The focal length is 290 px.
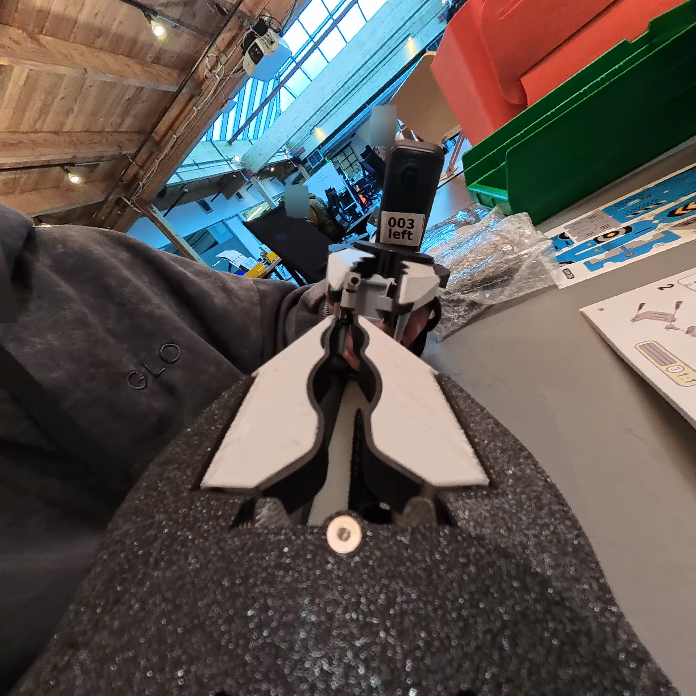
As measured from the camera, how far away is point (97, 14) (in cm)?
283.3

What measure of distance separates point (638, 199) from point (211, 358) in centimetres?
49.0

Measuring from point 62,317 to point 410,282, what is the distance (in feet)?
1.04

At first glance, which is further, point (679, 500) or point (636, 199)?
point (636, 199)

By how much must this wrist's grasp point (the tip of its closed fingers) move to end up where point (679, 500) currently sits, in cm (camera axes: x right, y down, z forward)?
(14.2, 8.0, -2.8)

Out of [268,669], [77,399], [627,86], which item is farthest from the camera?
[627,86]

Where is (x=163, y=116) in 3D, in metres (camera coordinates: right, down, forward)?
(-2.756, -3.459, 4.357)

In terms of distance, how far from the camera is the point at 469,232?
40.3 cm

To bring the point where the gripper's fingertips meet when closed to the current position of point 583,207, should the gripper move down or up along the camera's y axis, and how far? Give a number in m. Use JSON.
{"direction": "up", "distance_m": 0.152}

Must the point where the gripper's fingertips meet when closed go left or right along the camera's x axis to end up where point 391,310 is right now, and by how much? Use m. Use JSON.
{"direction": "right", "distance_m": 0.023}

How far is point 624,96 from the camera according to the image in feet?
0.99

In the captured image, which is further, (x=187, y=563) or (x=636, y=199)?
(x=636, y=199)

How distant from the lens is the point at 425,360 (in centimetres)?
30.6

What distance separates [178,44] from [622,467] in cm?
582.8

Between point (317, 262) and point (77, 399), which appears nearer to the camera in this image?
point (77, 399)

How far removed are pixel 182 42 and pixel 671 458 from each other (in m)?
5.86

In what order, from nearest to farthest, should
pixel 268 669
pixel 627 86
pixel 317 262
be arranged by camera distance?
pixel 268 669 → pixel 627 86 → pixel 317 262

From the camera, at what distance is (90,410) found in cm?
25.5

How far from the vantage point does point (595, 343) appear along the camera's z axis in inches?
8.02

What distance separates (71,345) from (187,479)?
29.5cm

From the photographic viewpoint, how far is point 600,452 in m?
0.15

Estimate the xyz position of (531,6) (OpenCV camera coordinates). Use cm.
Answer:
(26.5, -49.4, 42.2)

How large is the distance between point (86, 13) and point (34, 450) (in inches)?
184.17

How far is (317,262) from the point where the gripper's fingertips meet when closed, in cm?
124.4

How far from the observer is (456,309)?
1.003ft

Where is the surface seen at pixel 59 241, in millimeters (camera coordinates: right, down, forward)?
(-299, -110, 303)

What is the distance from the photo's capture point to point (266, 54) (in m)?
3.57
